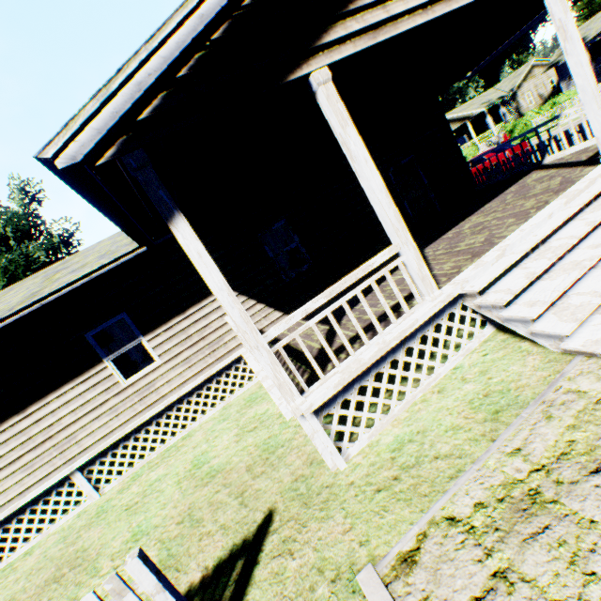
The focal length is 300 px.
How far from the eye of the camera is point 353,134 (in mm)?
3959

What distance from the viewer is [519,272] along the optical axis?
4.35m

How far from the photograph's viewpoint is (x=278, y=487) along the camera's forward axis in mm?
4297

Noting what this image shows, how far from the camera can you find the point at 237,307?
3.51 metres

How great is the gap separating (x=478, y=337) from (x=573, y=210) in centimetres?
251

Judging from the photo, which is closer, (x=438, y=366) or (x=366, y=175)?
(x=366, y=175)

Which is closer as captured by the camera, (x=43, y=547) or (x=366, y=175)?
(x=366, y=175)

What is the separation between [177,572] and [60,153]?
16.4 feet

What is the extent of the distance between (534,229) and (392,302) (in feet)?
8.20

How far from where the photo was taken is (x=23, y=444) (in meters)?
6.95

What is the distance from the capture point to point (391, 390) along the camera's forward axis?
16.1 ft

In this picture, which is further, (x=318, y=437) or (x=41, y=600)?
(x=41, y=600)

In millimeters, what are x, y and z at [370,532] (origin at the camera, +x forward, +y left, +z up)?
(3006, -700, -2325)

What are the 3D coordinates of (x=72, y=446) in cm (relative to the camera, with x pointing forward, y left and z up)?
(725, 549, -352)

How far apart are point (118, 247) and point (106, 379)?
3350 millimetres

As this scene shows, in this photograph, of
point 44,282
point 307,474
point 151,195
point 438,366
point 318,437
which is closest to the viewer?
point 151,195

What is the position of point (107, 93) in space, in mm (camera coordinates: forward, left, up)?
(2559, 1643, 1763)

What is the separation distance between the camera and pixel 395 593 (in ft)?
7.98

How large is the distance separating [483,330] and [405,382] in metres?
1.49

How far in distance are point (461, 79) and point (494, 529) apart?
12401 millimetres

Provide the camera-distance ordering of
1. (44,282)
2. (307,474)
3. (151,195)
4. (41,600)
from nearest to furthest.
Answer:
(151,195)
(307,474)
(41,600)
(44,282)

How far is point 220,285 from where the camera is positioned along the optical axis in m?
3.45

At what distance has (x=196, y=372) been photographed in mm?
8102
